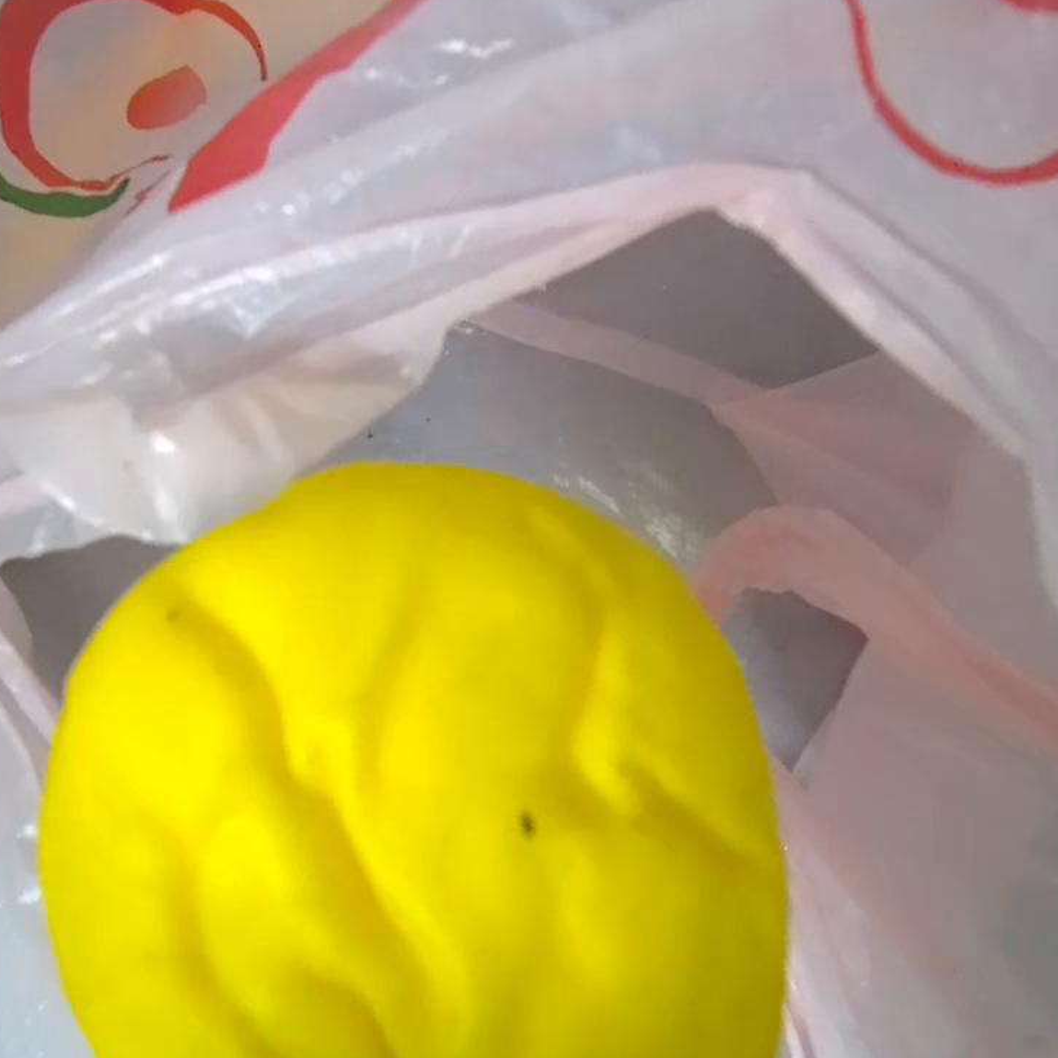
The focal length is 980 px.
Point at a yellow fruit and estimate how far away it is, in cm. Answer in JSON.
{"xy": [415, 880], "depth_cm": 6.6}
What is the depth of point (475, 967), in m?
0.07
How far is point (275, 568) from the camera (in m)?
0.07
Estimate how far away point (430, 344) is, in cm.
9.1
